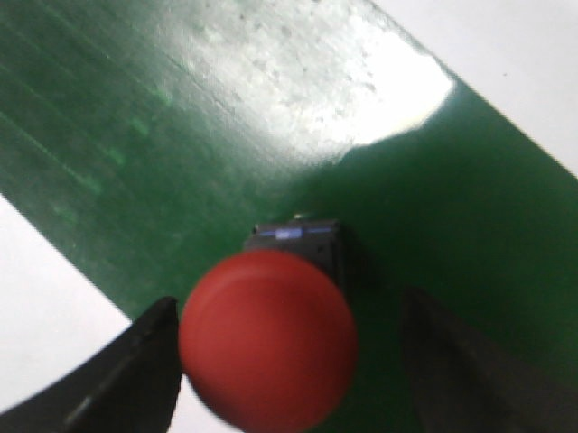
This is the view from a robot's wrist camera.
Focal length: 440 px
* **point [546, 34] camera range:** 213 mm
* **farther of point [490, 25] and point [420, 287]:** Point [490, 25]
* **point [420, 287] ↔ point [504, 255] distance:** 30 mm
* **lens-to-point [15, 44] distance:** 179 mm
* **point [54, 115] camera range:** 179 mm
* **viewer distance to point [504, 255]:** 155 mm
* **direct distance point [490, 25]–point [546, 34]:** 26 mm
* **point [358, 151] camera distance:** 160 mm
